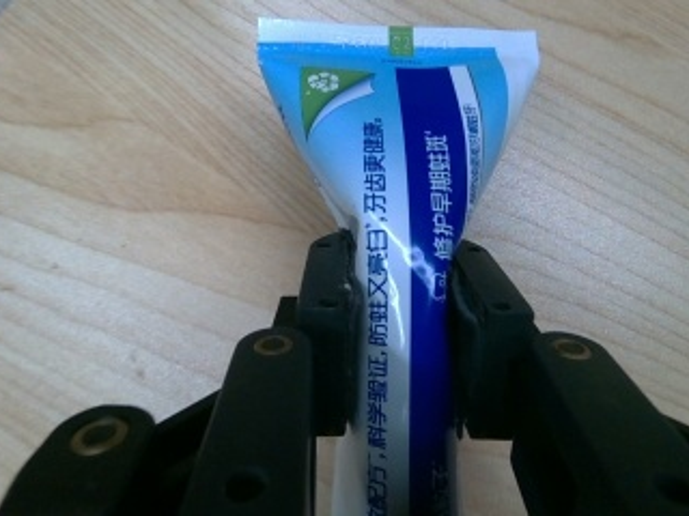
Q: What's the camera's distance to the table @ (63, 216)? In millimeters, please. Tell me briefly.
A: Its depth is about 125 mm.
Q: What's the camera's distance to the blue-and-white tube @ (401, 162)? In millimeters, please. Tell me briefly.
A: Its depth is about 83 mm.
Q: What's the camera's distance to the spot at pixel (121, 203)? In millimeters, please. Tell me briefly.
A: Its depth is about 124 mm.
Q: What's the camera's distance to the spot at pixel (59, 306)? In millimeters, please. Tell me briefly.
A: Its depth is about 123 mm.
Q: What's the camera's distance to the spot at pixel (22, 216)? In millimeters, please. Tell me briefly.
A: Its depth is about 125 mm.
Q: What's the camera's distance to the spot at pixel (545, 80)? In millimeters, please. Tell me briefly.
A: Its depth is about 124 mm.
